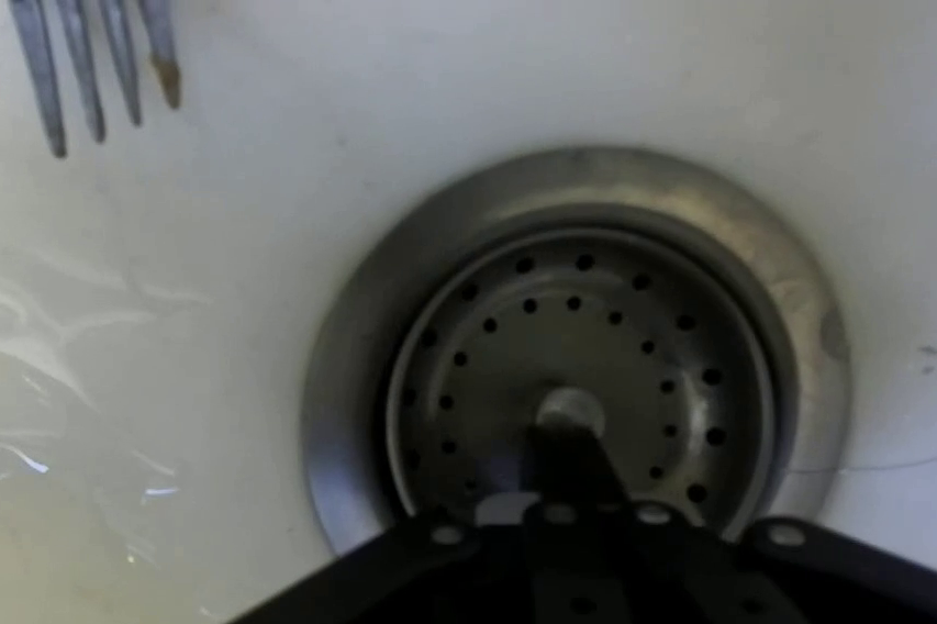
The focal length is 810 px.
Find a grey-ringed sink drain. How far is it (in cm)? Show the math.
Position in the image: (591, 287)
Opposite edges: (313, 357), (842, 333)
Apparent span = √((842 − 313)² + (357 − 333)²) = 530 px
Actual span ≈ 10.4 cm
Depth = focal length × actual span / apparent span = 810 × 10.4 / 530 = 15.9 cm
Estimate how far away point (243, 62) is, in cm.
14.1
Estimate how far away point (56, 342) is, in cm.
15.4
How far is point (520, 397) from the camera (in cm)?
16.5
